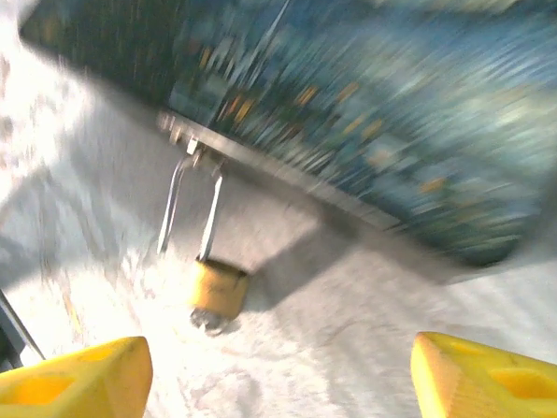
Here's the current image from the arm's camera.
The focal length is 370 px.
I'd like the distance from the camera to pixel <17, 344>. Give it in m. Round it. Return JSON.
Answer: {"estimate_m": 0.24}
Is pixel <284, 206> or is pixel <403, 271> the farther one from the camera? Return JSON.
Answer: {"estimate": "pixel <284, 206>"}
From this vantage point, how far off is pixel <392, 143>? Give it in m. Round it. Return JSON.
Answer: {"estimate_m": 0.11}
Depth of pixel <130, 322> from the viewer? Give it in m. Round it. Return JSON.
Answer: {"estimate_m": 0.22}
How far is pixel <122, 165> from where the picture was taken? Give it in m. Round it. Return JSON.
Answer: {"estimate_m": 0.25}
